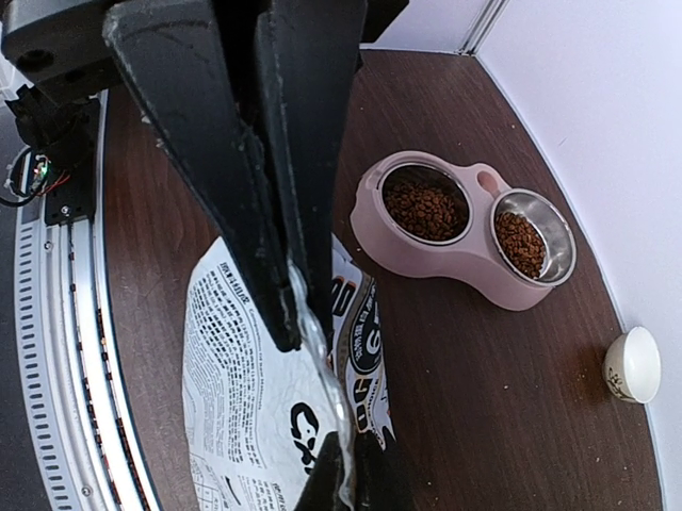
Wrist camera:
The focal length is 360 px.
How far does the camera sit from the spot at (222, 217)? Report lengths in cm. Somewhere near 6.4 cm.
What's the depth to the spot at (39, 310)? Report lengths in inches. About 11.7 in.
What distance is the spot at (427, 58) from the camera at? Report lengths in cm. 61.8 cm, roughly.
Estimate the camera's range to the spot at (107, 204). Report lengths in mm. I'd say 366 mm.
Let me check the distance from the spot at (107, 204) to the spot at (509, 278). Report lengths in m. Close to 0.492 m.
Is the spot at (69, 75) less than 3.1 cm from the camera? No.
